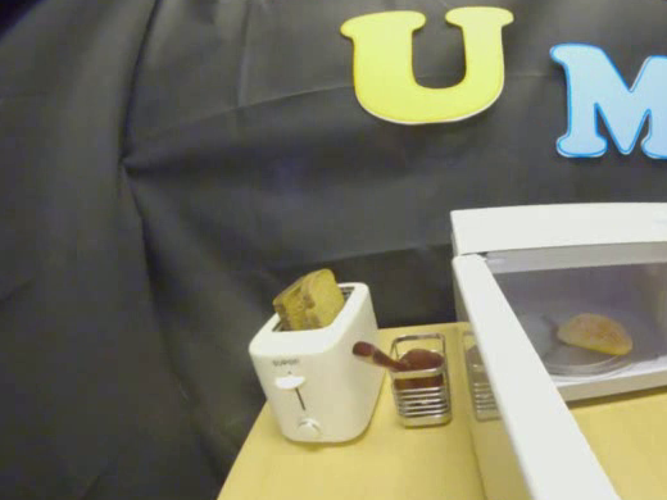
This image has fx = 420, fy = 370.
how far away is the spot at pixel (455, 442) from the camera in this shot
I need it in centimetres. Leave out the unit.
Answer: 45.8
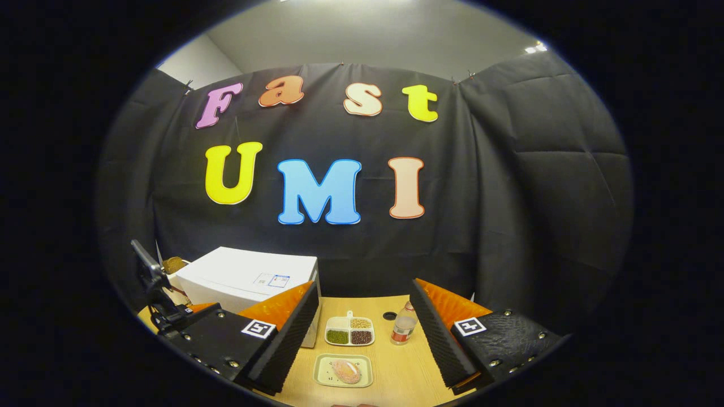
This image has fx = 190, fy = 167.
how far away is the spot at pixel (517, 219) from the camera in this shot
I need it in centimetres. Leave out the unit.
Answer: 47.1
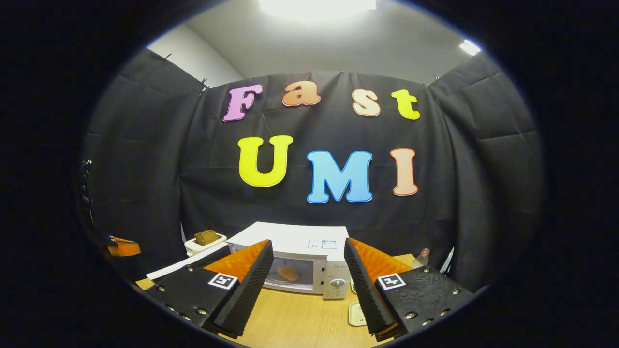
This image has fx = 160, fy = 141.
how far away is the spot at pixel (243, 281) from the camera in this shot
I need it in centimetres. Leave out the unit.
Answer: 7.1
